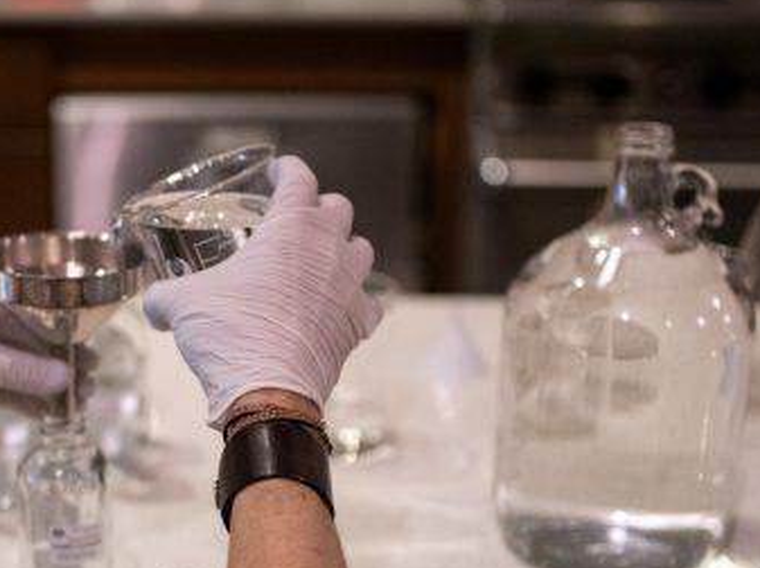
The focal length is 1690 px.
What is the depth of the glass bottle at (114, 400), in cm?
153.3
